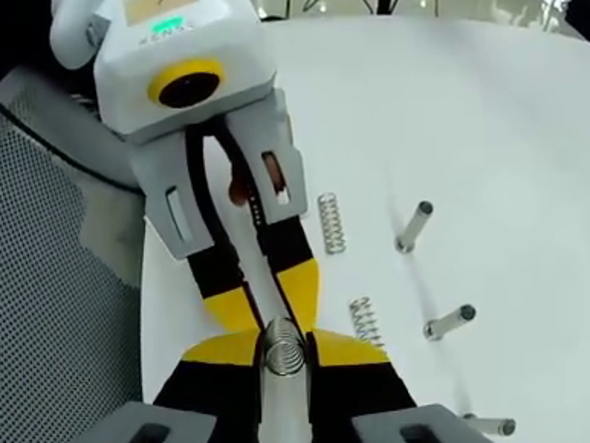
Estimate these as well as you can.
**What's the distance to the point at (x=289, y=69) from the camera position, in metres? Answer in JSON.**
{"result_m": 0.387}

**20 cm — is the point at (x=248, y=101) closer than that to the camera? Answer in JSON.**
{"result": true}

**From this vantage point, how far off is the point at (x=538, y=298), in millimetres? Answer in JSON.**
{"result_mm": 222}

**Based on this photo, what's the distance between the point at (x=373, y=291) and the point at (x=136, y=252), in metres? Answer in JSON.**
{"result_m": 0.217}

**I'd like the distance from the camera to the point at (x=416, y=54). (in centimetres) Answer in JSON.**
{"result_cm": 40.7}

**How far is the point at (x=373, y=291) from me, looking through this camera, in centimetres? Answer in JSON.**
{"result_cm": 23.8}

